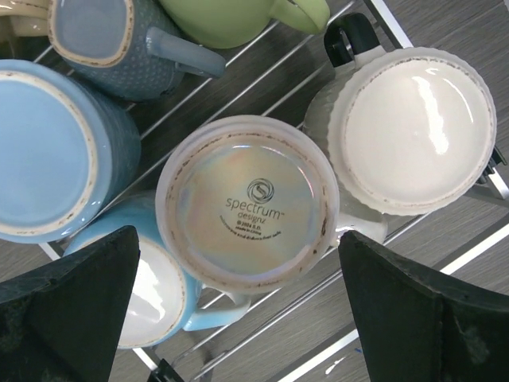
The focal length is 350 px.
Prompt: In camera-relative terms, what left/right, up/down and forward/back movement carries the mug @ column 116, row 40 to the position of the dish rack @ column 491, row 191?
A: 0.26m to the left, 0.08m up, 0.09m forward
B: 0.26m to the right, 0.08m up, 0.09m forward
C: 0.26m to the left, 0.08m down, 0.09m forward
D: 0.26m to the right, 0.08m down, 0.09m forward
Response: D

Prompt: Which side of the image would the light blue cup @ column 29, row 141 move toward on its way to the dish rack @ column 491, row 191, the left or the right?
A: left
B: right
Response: B

